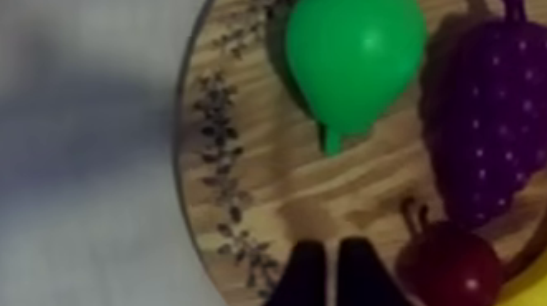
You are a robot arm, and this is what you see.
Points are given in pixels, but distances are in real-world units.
**need distance the point at (134, 184) to the point at (524, 70)**
221 millimeters

**need distance the point at (215, 277) to the point at (121, 288)**
56 millimeters

**need distance the point at (212, 143) to the point at (91, 296)**
117 millimeters

**Are the camera and the point at (134, 184) separated by more than 800 millimeters? (Y/N)**
N

**Say the depth of the point at (524, 70).**
312 millimeters

**Taking 150 millimeters as the threshold, is the point at (121, 288) beyond it from the camera? (Y/N)**
Y

